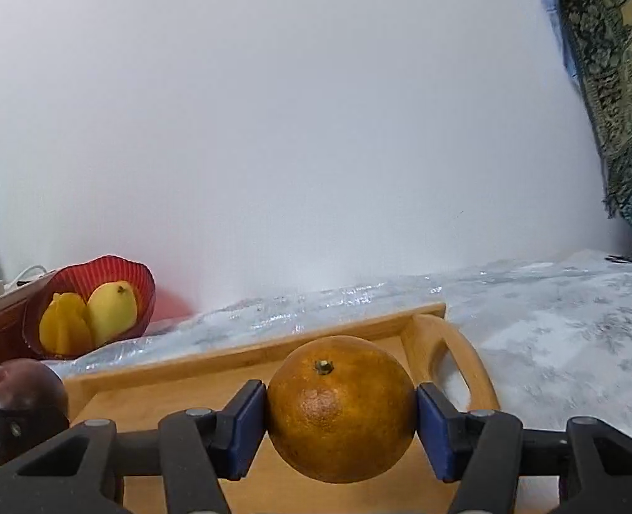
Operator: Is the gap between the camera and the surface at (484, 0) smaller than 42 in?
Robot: Yes
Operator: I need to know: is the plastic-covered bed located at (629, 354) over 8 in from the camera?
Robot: Yes
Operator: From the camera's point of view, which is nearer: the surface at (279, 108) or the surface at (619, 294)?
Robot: The surface at (619, 294)
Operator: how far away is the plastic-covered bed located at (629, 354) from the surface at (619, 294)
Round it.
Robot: 5 in
